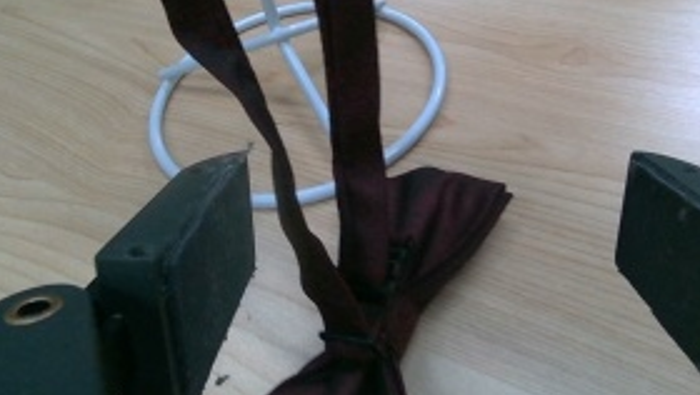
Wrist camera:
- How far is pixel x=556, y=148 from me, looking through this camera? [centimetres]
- 20.3 centimetres
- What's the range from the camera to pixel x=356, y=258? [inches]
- 6.1 inches
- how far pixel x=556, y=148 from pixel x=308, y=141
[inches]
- 3.9 inches
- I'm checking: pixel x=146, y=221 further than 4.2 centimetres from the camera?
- yep
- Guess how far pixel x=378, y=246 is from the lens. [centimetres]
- 15.2 centimetres
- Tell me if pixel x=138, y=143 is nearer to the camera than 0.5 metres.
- yep
